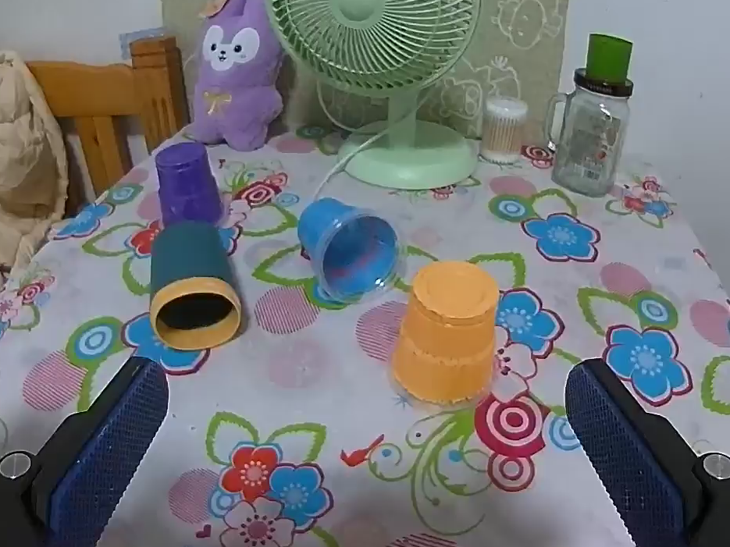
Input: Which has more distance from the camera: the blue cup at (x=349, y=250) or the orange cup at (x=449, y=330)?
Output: The blue cup
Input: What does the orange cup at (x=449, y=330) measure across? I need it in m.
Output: 0.059m
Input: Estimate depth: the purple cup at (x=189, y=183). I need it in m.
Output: 0.439m
